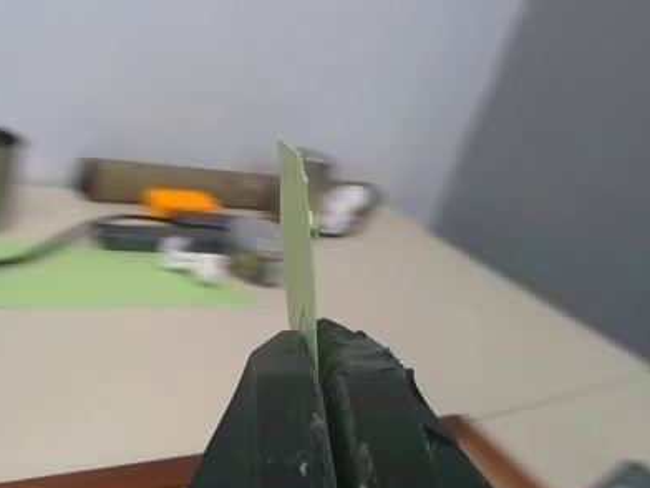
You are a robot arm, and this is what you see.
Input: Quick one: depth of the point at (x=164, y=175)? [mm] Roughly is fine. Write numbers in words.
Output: six hundred seventy-two millimetres
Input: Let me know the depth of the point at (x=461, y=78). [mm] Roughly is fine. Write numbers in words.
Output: nine hundred sixty-six millimetres
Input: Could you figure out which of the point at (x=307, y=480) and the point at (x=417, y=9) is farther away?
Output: the point at (x=417, y=9)
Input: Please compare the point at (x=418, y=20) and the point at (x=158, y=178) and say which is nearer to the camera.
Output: the point at (x=158, y=178)
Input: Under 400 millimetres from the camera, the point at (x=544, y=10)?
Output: no
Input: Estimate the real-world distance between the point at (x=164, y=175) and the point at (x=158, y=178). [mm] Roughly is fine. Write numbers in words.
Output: eight millimetres
